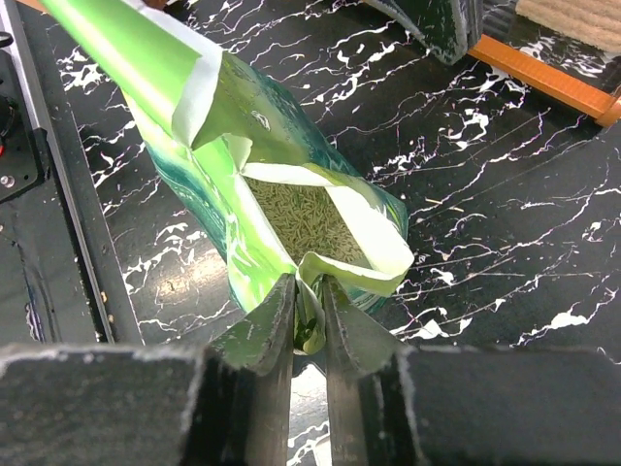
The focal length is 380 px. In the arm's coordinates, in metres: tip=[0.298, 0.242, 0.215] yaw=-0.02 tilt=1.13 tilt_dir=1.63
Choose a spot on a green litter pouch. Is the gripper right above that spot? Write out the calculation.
Green litter pouch: pixel (208, 99)
Spot straight below the gripper: (309, 286)
Error right in the picture ≈ -0.014 m
Error up in the picture ≈ 0.039 m
Picture right, in the arm's axes = (cos(yaw), sin(yaw)) = (cos(-0.02), sin(-0.02)) = (1.000, -0.020)
Picture up, in the arm's axes = (-sin(yaw), cos(yaw)) = (0.020, 1.000)
Move = error right × picture right + error up × picture up = -0.014 × (1.000, -0.020) + 0.039 × (0.020, 1.000) = (-0.013, 0.039) m
Goal = tip + move = (0.298, 0.242) + (-0.013, 0.039) = (0.285, 0.281) m
Length of the move = √((-0.013)² + 0.039²) = 0.041 m
Lined up (within 0.02 m)? 0.041 ≥ 0.02, so no
